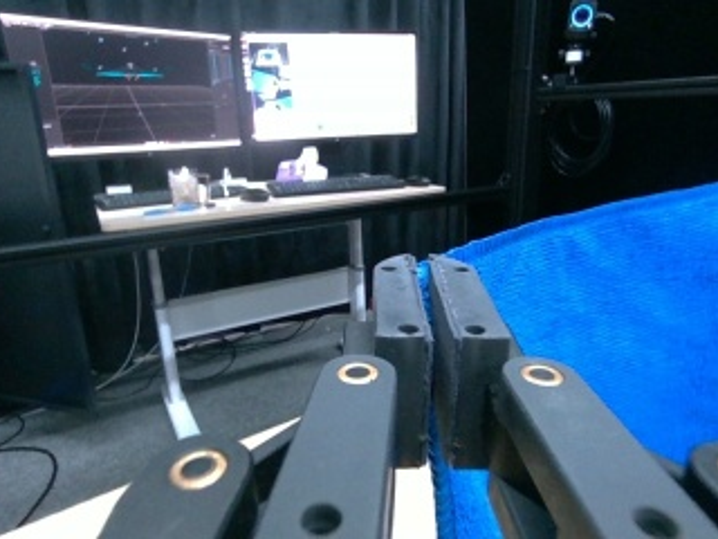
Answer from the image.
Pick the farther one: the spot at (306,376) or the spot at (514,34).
The spot at (306,376)
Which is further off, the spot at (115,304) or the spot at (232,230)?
The spot at (115,304)
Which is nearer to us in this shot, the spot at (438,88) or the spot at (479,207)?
The spot at (479,207)
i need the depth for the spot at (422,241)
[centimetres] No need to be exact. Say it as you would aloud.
Two hundred fifty-nine centimetres
